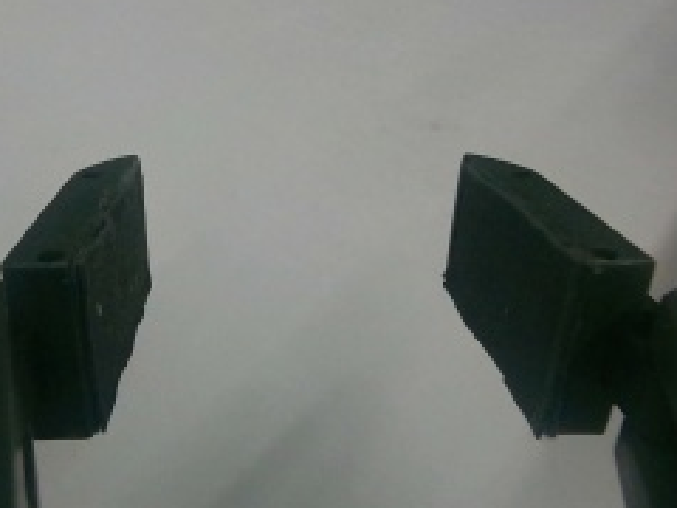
> What distance separates the spot at pixel [7, 15] from the spot at pixel [404, 122] in cm? Answer in JSON.
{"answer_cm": 18.5}
> camera to the spot at pixel [125, 252] distance pls
I need it in cm. Answer in JSON.
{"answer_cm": 9.2}
> how far away is the spot at pixel [215, 337] from the spot at pixel [221, 43]
I need it in cm. Answer in JSON.
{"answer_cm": 15.8}
